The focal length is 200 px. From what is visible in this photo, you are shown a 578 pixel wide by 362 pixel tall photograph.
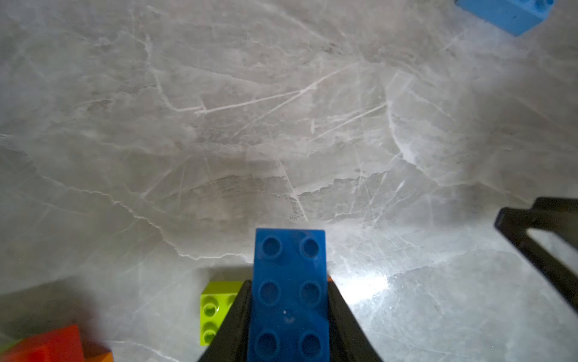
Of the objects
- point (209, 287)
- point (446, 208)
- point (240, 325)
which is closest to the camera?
point (240, 325)

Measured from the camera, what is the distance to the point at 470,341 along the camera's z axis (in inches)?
6.57

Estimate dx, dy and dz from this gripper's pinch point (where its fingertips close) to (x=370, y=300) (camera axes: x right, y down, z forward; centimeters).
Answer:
(6.6, 4.1, 6.7)

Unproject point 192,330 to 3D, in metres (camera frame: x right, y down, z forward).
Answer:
(-0.072, 0.107, 0.153)

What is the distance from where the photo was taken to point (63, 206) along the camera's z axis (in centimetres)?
15.0

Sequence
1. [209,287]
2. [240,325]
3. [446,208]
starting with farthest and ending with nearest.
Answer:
[446,208], [209,287], [240,325]

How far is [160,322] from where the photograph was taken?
0.152 metres

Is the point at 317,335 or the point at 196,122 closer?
the point at 317,335

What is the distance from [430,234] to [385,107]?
0.105 meters

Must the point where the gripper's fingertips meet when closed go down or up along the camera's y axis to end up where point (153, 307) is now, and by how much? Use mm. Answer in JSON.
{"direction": "down", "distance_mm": 40}

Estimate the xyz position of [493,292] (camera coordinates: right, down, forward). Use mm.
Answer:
(172, 89, 170)

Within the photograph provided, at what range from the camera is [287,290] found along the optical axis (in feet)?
0.267

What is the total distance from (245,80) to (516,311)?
28.8 centimetres

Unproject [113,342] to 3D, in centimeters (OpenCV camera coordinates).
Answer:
(-12.8, 11.3, 14.9)

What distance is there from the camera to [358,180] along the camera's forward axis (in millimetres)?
165

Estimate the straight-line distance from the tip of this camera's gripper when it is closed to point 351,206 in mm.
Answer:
90

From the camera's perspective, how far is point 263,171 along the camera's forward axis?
16.0 cm

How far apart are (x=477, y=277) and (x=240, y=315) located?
0.202m

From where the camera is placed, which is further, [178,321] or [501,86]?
[501,86]

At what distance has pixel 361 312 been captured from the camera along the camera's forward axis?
16.2 cm

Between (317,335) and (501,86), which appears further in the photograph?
(501,86)

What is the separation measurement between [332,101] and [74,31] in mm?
205

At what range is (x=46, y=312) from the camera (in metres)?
0.147

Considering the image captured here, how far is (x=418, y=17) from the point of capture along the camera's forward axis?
173mm

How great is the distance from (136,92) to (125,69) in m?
0.019

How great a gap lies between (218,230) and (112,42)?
0.158 m

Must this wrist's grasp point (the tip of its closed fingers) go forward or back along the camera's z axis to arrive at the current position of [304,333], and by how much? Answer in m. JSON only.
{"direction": "back", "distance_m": 0.019}
